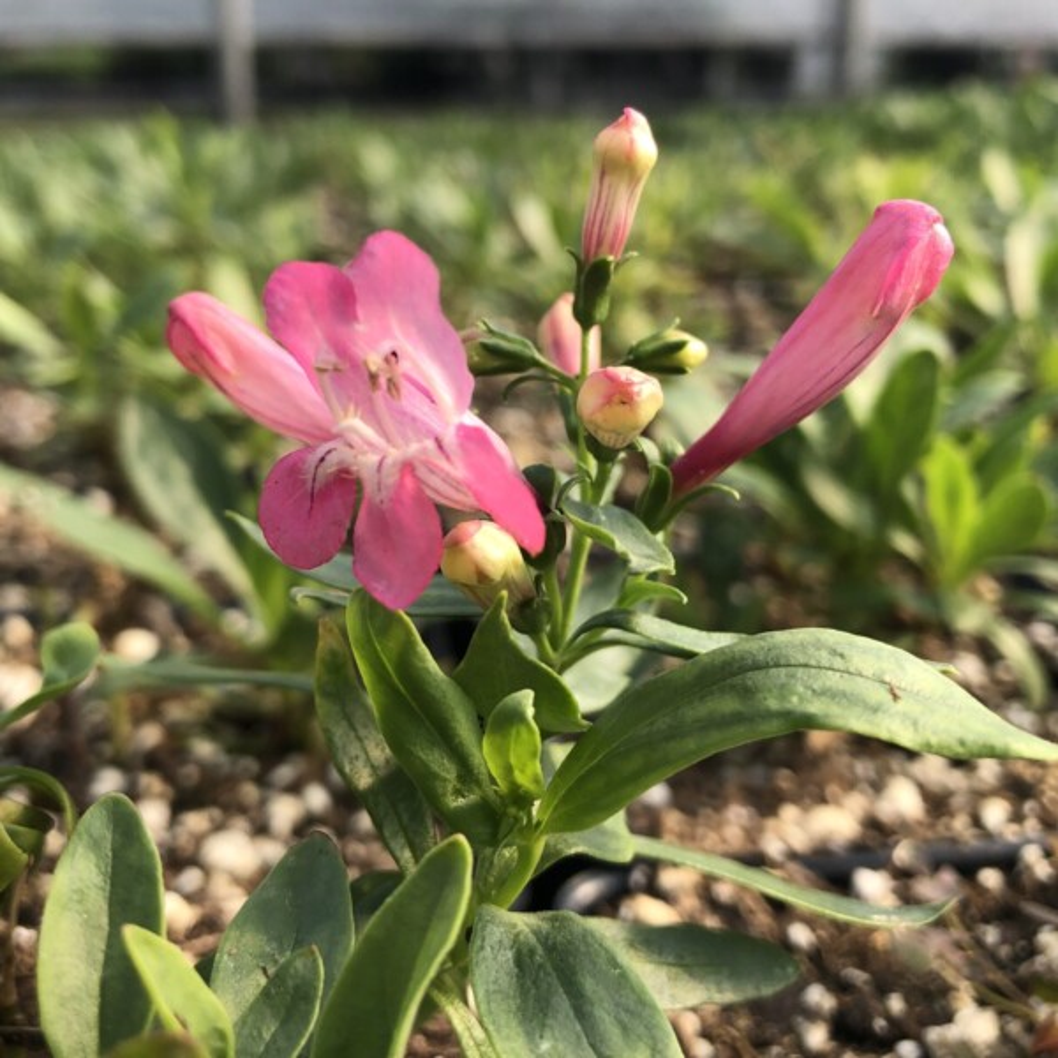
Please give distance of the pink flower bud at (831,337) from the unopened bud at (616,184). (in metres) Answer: ~0.021 metres
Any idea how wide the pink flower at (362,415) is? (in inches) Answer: ~1.0 inches
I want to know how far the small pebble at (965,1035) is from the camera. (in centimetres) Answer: ~20.0 centimetres
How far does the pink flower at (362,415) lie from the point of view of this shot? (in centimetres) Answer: ~16.3 centimetres
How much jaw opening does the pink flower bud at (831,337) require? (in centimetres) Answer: ~0.6 centimetres
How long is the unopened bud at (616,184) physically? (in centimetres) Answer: ~1.3 centimetres
